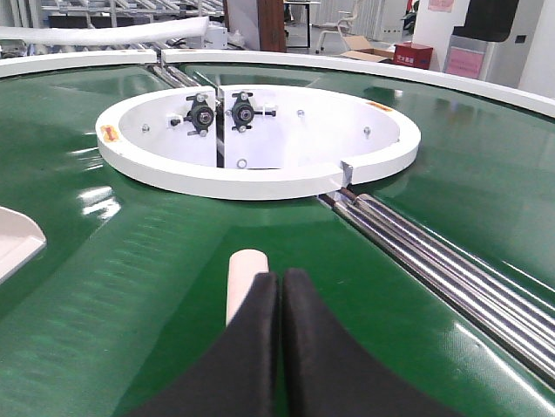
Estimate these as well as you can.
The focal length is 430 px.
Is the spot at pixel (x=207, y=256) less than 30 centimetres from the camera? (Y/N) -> N
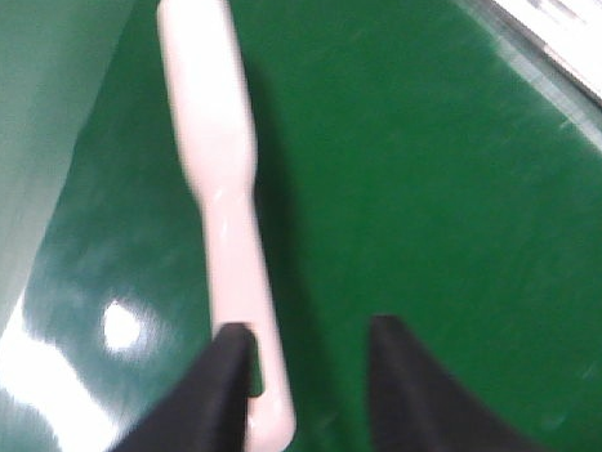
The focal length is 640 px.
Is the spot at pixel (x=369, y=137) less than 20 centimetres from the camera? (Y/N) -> N
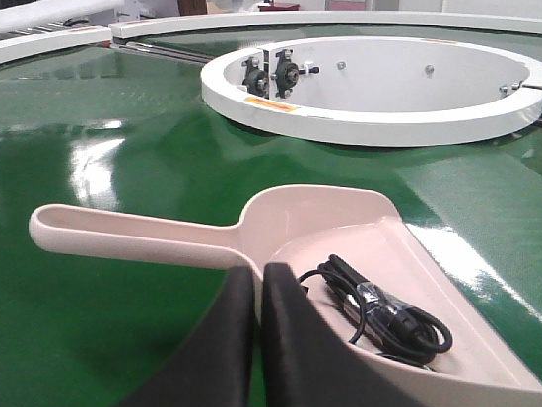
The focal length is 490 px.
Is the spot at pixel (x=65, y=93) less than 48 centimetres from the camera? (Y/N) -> N
